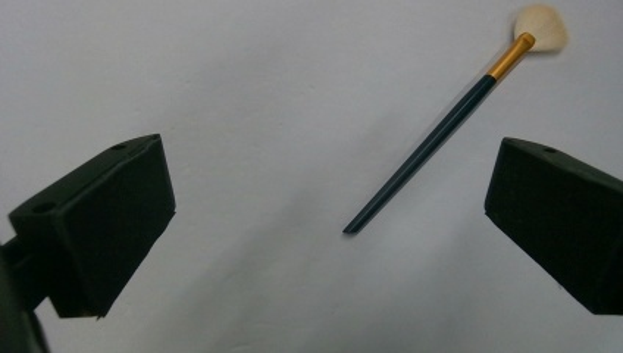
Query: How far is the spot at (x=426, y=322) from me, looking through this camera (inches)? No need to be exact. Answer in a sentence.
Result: From the look of it, the spot at (x=426, y=322) is 5in from the camera.
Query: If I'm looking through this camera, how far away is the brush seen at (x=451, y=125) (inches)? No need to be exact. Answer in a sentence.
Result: Measured from the camera, the brush seen at (x=451, y=125) is 6in away.
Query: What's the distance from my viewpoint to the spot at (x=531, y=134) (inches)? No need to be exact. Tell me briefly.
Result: The depth of the spot at (x=531, y=134) is 6in.
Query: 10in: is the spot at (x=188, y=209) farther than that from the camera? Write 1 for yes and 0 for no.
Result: 0
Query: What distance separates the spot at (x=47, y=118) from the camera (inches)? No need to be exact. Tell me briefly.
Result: The depth of the spot at (x=47, y=118) is 7in.
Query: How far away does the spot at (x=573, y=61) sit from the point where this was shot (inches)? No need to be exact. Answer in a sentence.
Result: From the viewpoint of this photo, the spot at (x=573, y=61) is 7in away.
